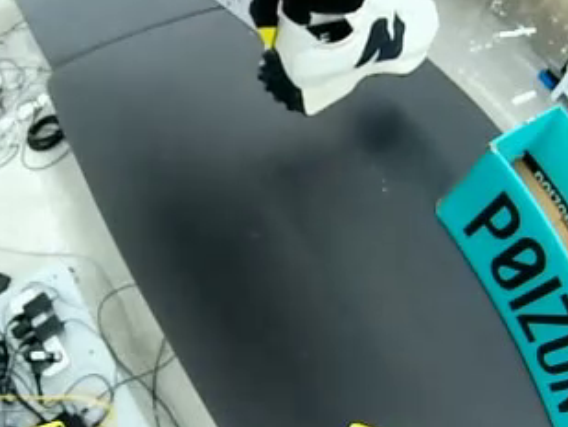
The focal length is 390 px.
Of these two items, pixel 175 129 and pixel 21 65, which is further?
pixel 21 65

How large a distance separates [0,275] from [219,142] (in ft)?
3.582

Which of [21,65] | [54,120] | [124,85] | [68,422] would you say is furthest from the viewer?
[21,65]

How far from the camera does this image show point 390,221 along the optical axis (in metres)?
0.525

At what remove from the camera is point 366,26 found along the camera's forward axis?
14.94 inches

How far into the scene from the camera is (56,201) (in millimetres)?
1292

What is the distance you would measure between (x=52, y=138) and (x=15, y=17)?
4.373 ft

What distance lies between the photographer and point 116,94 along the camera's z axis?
57.8 centimetres

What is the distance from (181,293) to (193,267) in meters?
0.035

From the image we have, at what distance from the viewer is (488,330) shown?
1.552ft

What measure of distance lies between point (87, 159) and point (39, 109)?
1365mm

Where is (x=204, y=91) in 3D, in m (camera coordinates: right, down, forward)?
(-0.119, -0.201, 0.600)

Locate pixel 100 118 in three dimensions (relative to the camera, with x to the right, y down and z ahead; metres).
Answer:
(-0.275, -0.159, 0.549)

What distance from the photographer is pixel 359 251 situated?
1.622ft

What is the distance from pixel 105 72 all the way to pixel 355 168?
44.7cm

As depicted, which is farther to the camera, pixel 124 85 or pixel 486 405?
pixel 124 85

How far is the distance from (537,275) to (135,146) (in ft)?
1.853

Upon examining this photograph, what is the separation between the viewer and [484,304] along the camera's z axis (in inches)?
19.32

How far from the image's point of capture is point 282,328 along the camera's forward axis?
1.409ft

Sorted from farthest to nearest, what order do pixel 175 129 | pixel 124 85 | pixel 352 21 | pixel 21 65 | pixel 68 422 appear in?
1. pixel 21 65
2. pixel 68 422
3. pixel 124 85
4. pixel 175 129
5. pixel 352 21

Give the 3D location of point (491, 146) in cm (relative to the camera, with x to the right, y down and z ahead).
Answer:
(25.2, -9.1, 42.0)

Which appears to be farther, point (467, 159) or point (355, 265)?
point (467, 159)

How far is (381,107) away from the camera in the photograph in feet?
2.102
